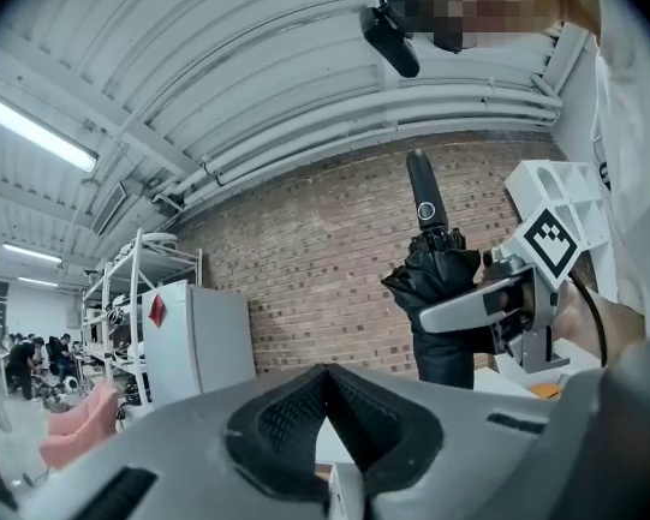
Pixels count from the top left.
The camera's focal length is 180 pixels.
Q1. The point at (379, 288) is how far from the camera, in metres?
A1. It's about 1.139 metres away.

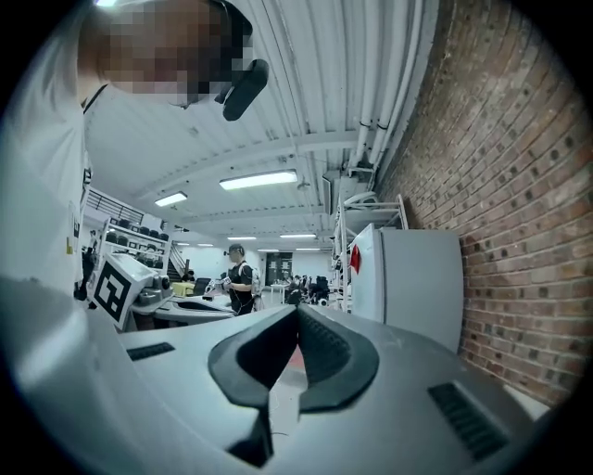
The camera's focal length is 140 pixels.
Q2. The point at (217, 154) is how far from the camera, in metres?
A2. It's about 1.790 metres away.

